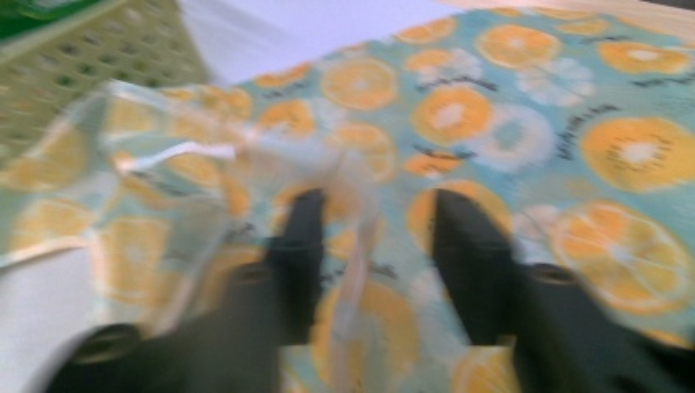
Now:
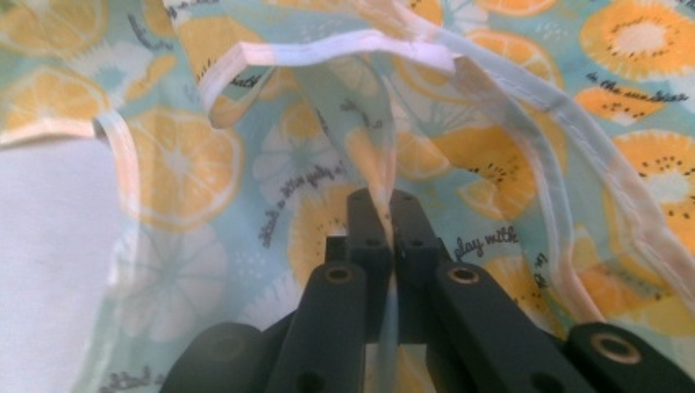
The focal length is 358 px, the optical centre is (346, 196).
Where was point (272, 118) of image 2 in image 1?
[187, 217]
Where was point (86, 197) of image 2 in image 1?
[64, 292]
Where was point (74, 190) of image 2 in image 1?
[57, 289]
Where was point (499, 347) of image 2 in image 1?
on the gripper
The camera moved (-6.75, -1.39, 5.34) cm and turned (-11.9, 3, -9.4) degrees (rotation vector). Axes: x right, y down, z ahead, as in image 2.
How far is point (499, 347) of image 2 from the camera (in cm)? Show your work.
In image 1: it moves with the camera, so can't triangulate
Depth by eye ≈ 5.2 cm
